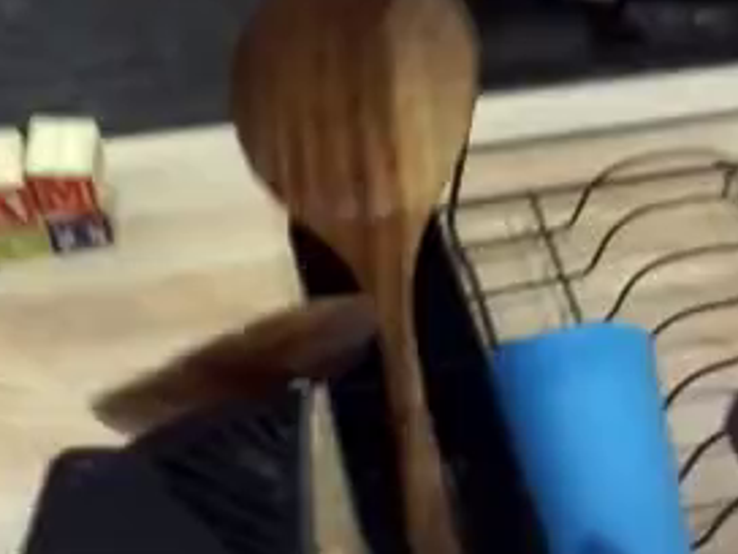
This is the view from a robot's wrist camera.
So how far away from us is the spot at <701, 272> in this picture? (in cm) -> 49.9 centimeters
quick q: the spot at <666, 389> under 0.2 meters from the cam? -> No
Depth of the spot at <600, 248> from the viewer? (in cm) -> 49.7 centimeters
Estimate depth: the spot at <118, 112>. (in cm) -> 163.9 centimeters
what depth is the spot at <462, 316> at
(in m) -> 0.335 meters
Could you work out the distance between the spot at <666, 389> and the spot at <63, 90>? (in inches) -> 55.2 inches
